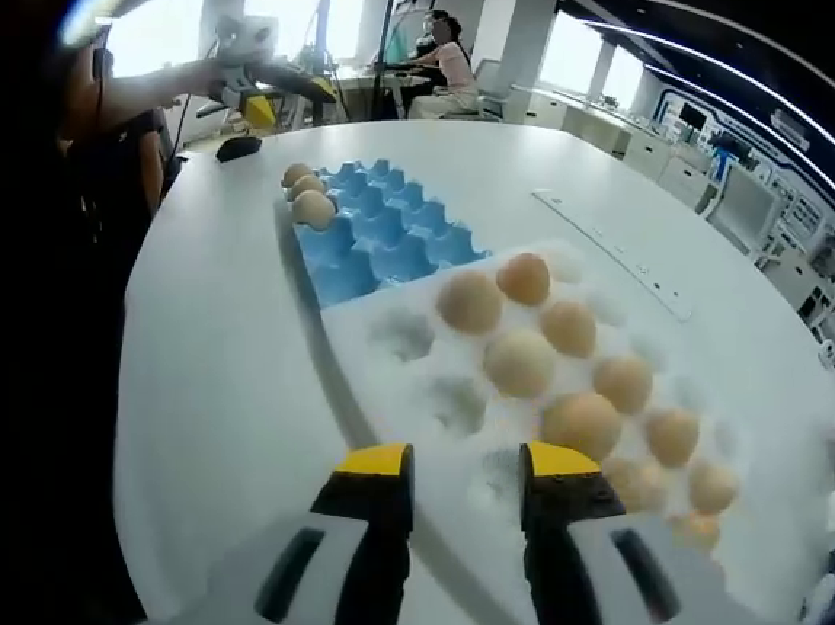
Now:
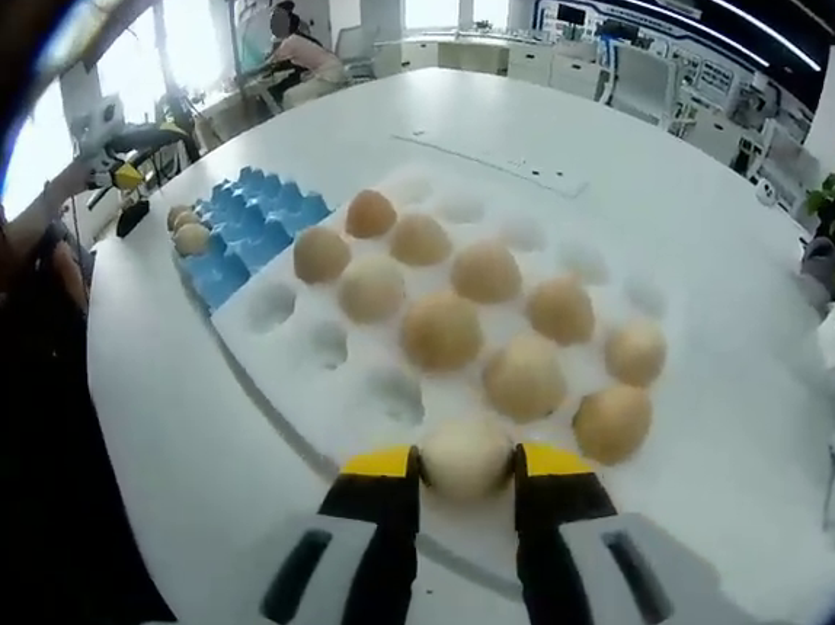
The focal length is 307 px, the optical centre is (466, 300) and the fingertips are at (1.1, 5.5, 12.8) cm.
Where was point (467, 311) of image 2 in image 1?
[615, 422]
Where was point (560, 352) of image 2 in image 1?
[664, 473]
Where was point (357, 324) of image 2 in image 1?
[499, 395]
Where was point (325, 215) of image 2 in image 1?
[472, 256]
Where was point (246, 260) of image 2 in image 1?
[375, 265]
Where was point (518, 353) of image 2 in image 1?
[640, 468]
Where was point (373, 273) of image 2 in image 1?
[533, 351]
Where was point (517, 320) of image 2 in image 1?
[638, 436]
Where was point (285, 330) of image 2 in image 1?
[414, 369]
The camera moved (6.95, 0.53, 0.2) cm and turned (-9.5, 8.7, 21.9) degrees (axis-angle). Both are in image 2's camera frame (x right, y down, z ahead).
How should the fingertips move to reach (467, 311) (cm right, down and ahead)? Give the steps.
Match in image 1: (615, 422)
Lens distortion: too large to triangulate
Depth ≈ 15.5 cm
Right of the camera = (x − centre x) × depth ÷ focal length = (467 − 466) × 15.5 ÷ 307 = 0.1 cm
Down from the camera = (y − centre y) × depth ÷ focal length = (311 − 300) × 15.5 ÷ 307 = 0.6 cm
Offset = (right, down, depth) − fingertips = (0.1, 0.6, 15.5) − (1.1, 5.5, 12.8) = (-1.0, -4.9, 2.7) cm
If I closed now, would that point be between the fingertips? no
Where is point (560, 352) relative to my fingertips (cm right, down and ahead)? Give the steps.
Match in image 1: (664, 473)
Lens distortion: too large to triangulate
Depth ≈ 16.2 cm
Right of the camera ≈ 5.2 cm
Down from the camera ≈ 2.9 cm
Offset = (right, down, depth) − fingertips = (5.2, 2.9, 16.2) − (1.1, 5.5, 12.8) = (4.1, -2.6, 3.4) cm
If I closed now, would that point be between the fingertips? no
